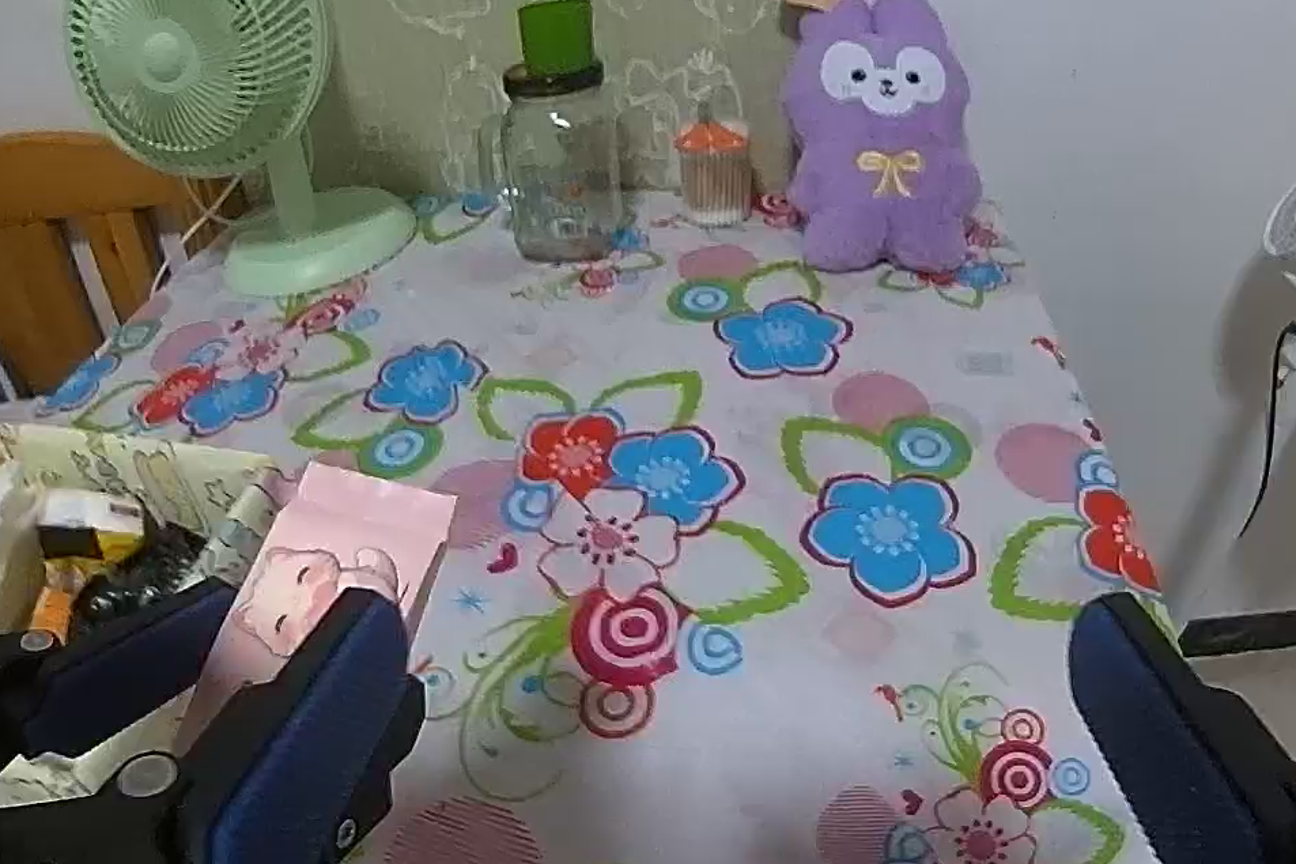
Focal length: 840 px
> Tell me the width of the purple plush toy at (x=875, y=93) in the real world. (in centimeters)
11.8
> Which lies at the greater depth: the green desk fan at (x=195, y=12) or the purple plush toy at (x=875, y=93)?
purple plush toy
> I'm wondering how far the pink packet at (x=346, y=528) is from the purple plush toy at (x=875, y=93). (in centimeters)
49.7
